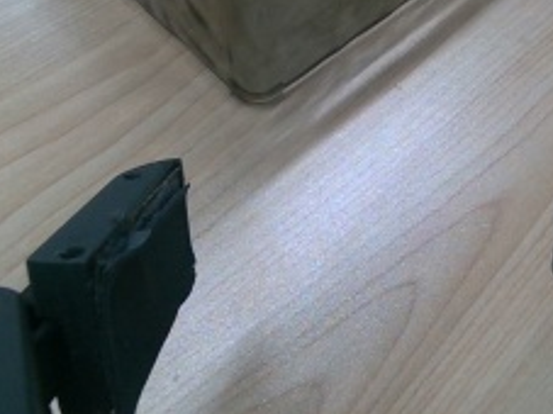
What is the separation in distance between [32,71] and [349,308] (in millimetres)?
135

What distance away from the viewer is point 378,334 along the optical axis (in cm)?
14.6

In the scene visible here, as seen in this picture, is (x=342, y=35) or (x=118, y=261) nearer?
(x=118, y=261)

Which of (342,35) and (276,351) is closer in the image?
(276,351)

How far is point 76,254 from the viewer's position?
0.08m

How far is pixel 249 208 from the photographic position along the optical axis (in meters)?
0.17

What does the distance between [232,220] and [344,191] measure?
0.04m

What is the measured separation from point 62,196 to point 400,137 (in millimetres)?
109

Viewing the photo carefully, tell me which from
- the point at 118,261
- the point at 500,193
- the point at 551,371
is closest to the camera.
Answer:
the point at 118,261

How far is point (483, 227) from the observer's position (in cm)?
15.9

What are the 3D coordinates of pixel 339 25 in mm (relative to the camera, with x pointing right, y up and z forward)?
(22, 62, 179)

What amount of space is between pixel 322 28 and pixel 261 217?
0.07 metres

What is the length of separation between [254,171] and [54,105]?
0.07 metres

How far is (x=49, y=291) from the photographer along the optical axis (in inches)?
3.01

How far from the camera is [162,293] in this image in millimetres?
96

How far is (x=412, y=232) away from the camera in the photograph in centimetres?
15.9

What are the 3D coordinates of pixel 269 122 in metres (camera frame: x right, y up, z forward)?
(-0.002, 0.028, 0.179)

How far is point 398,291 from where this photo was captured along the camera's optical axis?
0.15 meters

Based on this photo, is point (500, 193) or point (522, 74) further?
point (522, 74)

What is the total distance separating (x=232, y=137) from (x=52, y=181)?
0.186 ft

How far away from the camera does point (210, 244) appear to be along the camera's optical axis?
161mm

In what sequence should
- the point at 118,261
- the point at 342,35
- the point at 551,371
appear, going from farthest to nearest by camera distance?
1. the point at 342,35
2. the point at 551,371
3. the point at 118,261

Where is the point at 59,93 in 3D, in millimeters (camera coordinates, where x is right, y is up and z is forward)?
(-72, 38, 188)
